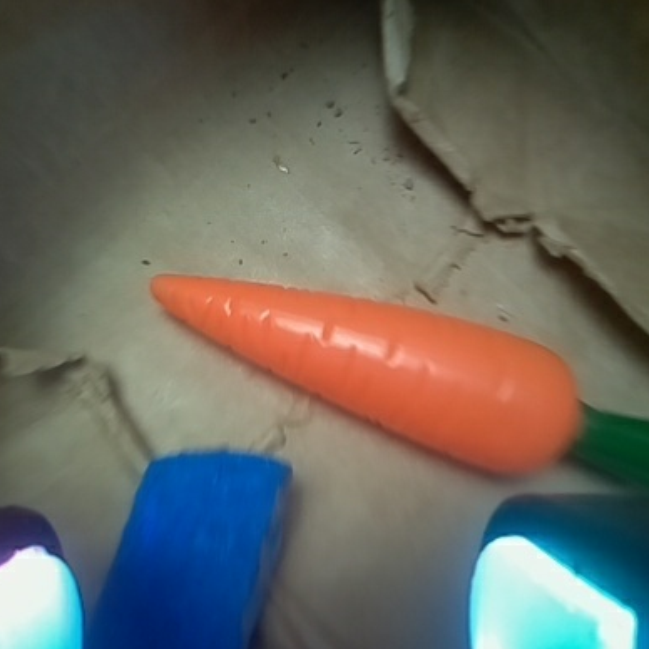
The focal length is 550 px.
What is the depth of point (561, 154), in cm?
14.2
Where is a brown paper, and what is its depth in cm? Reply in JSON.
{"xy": [300, 163], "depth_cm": 14.2}
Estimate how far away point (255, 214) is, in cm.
14.0
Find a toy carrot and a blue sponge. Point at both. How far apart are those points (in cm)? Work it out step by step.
Toy carrot: at (392, 372), depth ≈ 11.4 cm
Blue sponge: at (186, 586), depth ≈ 9.5 cm
Offset across the image ≈ 5.4 cm
Depth offset = 11.4 - 9.5 = 1.9 cm
Straight-line distance = sqrt(offset across the image^2 + depth offset^2) = sqrt(5.4^2 + 1.9^2) = 5.7 cm
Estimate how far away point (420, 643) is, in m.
0.119
